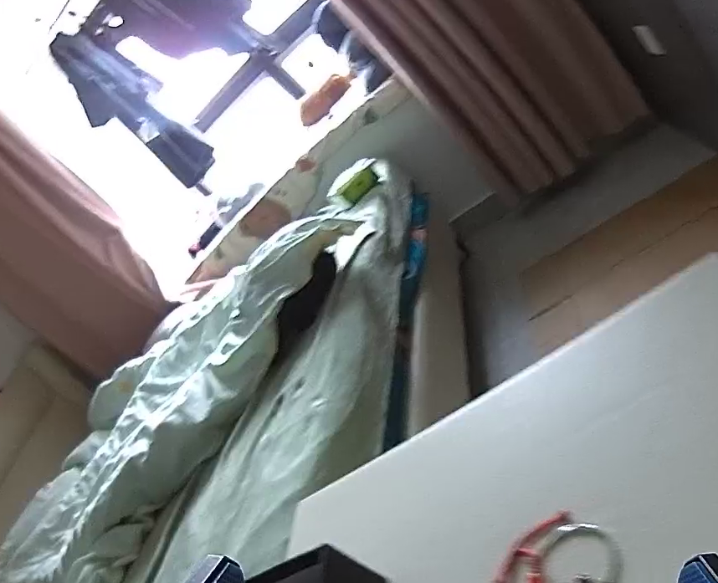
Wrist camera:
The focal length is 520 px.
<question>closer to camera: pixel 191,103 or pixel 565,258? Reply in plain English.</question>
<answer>Pretty sure it's pixel 565,258.</answer>
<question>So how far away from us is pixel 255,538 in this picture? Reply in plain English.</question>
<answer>I'd estimate 0.50 metres.</answer>
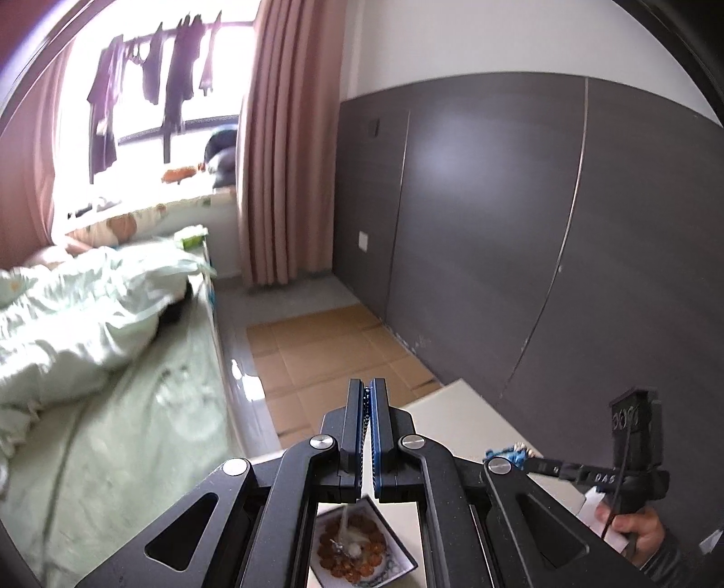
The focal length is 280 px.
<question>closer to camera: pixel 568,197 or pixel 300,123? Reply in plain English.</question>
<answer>Pretty sure it's pixel 568,197.</answer>
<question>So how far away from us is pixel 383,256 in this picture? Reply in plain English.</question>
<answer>I'd estimate 1.34 metres.</answer>
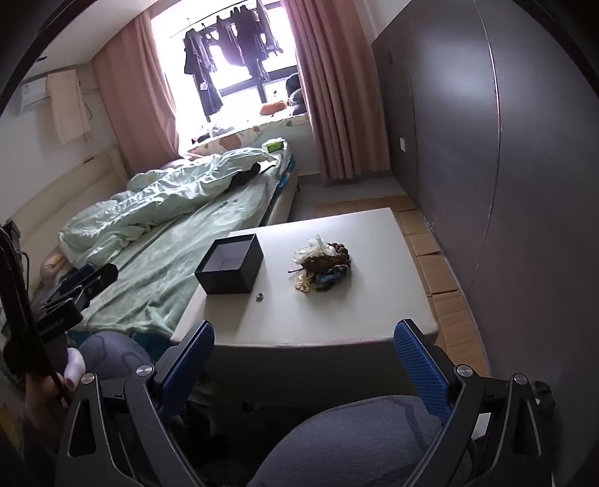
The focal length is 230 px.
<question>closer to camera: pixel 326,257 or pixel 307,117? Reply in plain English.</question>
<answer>Pretty sure it's pixel 326,257.</answer>
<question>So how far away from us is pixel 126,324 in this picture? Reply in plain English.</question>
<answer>I'd estimate 0.41 metres.</answer>
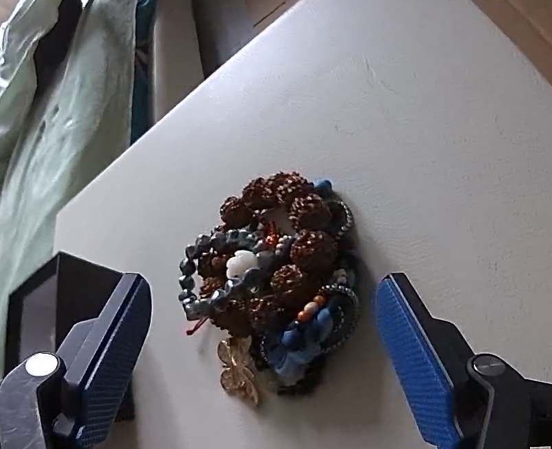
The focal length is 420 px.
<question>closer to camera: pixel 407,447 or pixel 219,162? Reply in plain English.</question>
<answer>Pretty sure it's pixel 407,447.</answer>
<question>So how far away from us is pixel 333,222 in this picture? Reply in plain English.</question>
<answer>I'd estimate 0.20 metres.</answer>
